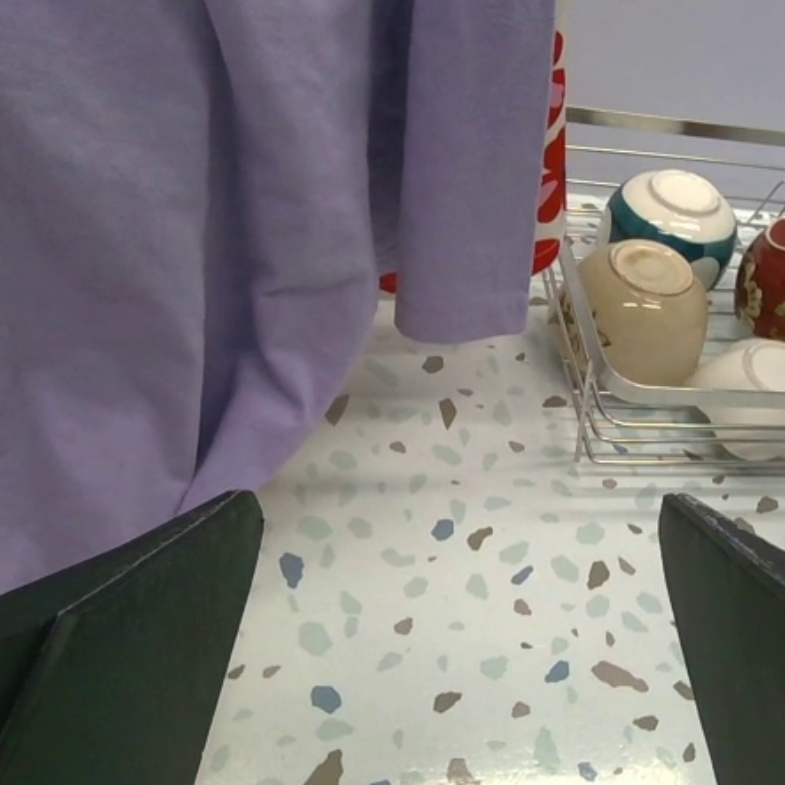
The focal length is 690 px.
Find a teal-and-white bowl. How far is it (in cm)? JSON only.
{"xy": [674, 222], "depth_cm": 52.7}
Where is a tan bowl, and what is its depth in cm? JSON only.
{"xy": [644, 312], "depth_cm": 45.2}
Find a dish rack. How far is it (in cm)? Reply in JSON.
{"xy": [768, 137], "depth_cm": 60.0}
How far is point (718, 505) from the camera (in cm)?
46.1
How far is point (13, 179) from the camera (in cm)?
22.4
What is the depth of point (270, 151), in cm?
25.1
